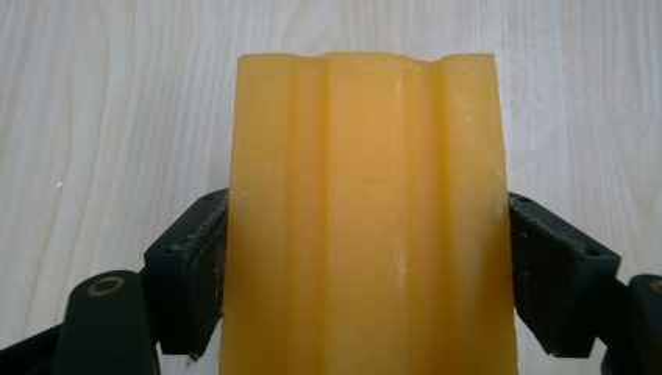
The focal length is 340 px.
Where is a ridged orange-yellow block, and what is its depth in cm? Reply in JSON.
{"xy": [369, 291], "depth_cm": 7.5}
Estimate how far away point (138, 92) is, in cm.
18.4
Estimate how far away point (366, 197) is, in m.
0.078
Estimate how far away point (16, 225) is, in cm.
17.4
